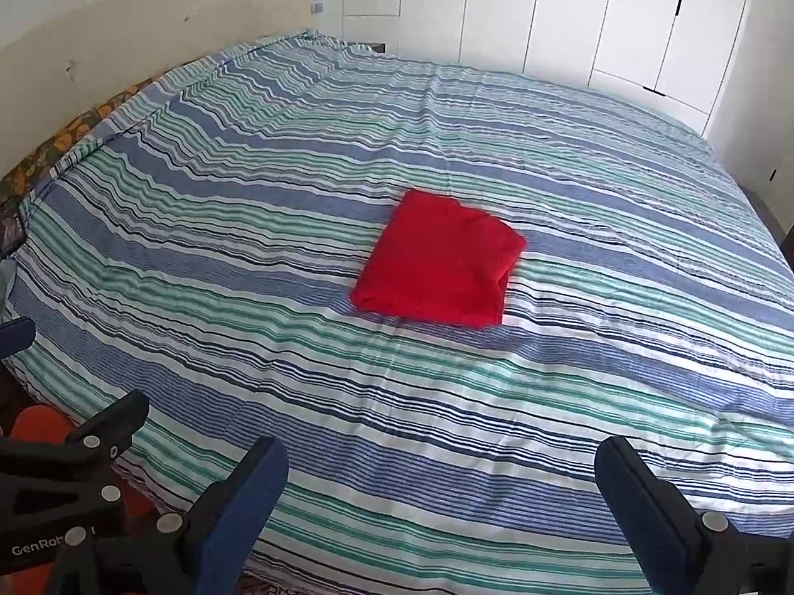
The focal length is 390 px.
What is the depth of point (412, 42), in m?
1.809
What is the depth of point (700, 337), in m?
0.472
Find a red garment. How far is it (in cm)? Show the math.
Location: (441, 260)
Edges: (376, 244), (506, 285)
Size in pixels = sqrt((506 - 376)^2 + (285 - 244)^2) = 136 px
True size ≈ 17.9 cm
Distance from the camera = focal length * true size / size in pixels = 390 * 17.9 / 136 = 51.3 cm
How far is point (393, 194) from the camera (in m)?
0.633
